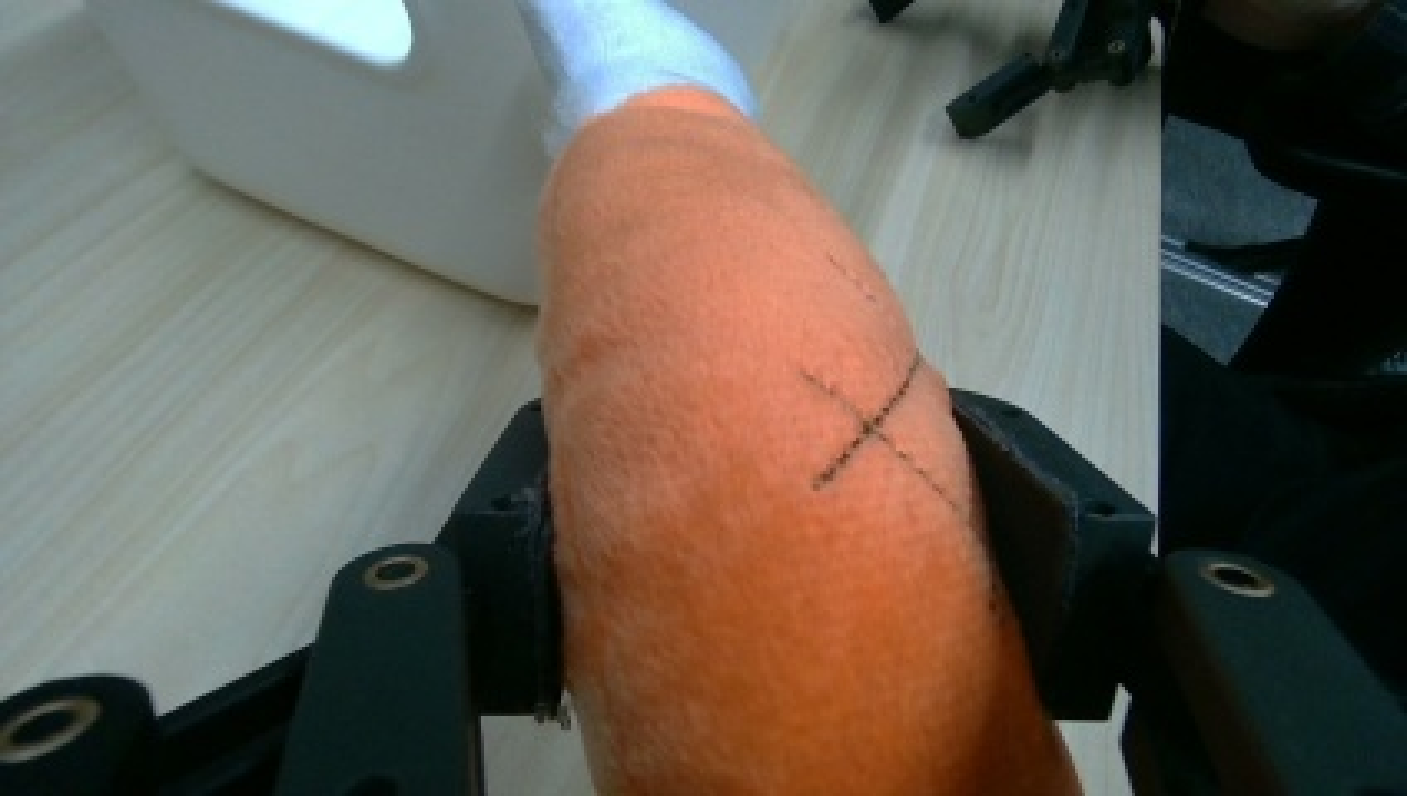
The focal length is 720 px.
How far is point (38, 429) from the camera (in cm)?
19.7
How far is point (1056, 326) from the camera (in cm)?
27.8
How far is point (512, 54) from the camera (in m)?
0.158
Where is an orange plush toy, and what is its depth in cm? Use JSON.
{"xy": [798, 655], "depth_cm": 6.1}
